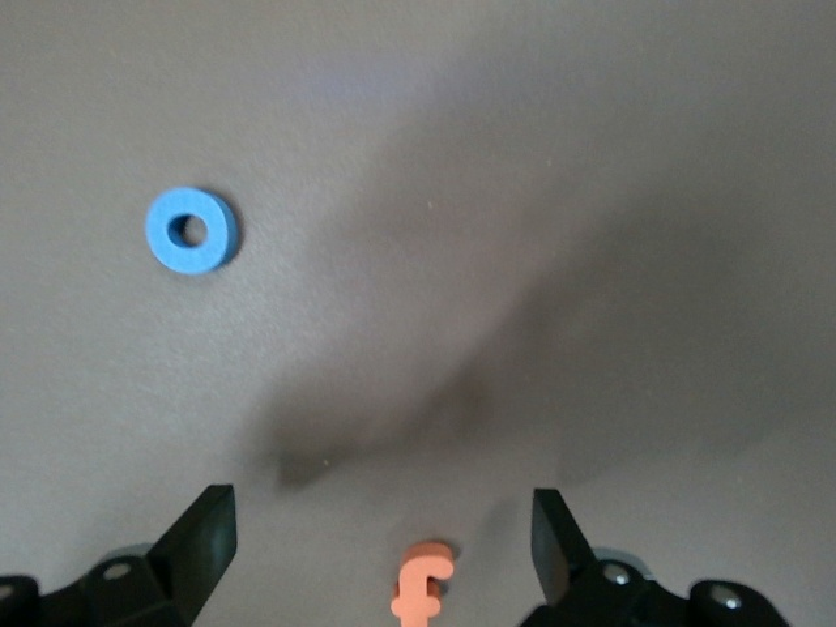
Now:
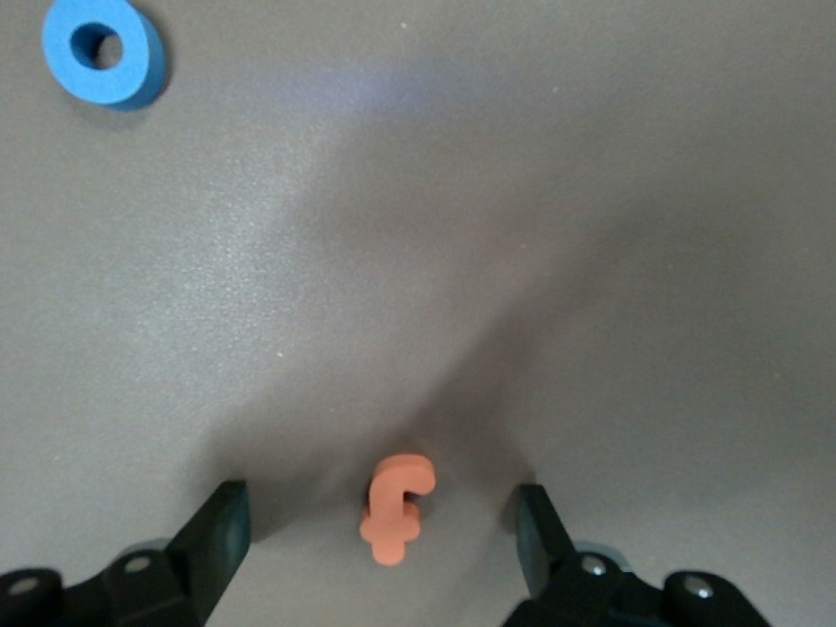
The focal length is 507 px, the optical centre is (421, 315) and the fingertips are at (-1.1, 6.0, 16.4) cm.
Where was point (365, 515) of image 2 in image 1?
[394, 595]
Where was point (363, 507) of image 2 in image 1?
[393, 588]
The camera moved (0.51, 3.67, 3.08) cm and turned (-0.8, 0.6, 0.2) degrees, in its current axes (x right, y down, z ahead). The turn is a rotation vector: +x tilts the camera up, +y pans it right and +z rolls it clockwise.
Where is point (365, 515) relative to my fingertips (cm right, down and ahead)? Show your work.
In image 1: (394, 595)
Lens distortion: small
Without the rotation = (394, 595) rotated by (0.8, -0.6, -0.2) degrees = (390, 586)
Disparity in y = 586 - 515 = 71 px
Pixels from centre = 586 - 315 = 271 px
Depth = (focal length · move down - pixels from centre · move ahead) / disparity = (507 · 3.67 - 271 · 3.08) / 71 = (1860.69 - 834.68) / 71 = 1026.01 / 71 = 14.5 cm
Right of the camera = (x - centre x) · depth / focal length = (365 - 421) · 14.5 / 507 = -1.6 cm
Down from the camera = (y - centre y) · depth / focal length = (515 - 315) · 14.5 / 507 = 5.7 cm
Offset = (right, down, depth) - fingertips = (-1.6, 5.7, 14.5) - (-1.1, 6.0, 16.4) = (-0.5, -0.3, -1.9) cm
Between the fingers? yes
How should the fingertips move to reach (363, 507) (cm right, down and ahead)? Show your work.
In image 1: (393, 588)
Lens distortion: small
Without the rotation = (393, 588) rotated by (0.8, -0.6, -0.2) degrees = (389, 579)
Disparity in y = 579 - 507 = 72 px
Pixels from centre = 579 - 315 = 264 px
Depth = (focal length · move down - pixels from centre · move ahead) / disparity = (507 · 3.67 - 264 · 3.08) / 72 = (1860.69 - 813.12) / 72 = 1047.57 / 72 = 14.5 cm
Right of the camera = (x - centre x) · depth / focal length = (363 - 421) · 14.5 / 507 = -1.7 cm
Down from the camera = (y - centre y) · depth / focal length = (507 - 315) · 14.5 / 507 = 5.5 cm
Offset = (right, down, depth) - fingertips = (-1.7, 5.5, 14.5) - (-1.1, 6.0, 16.4) = (-0.6, -0.5, -1.9) cm
Between the fingers? yes
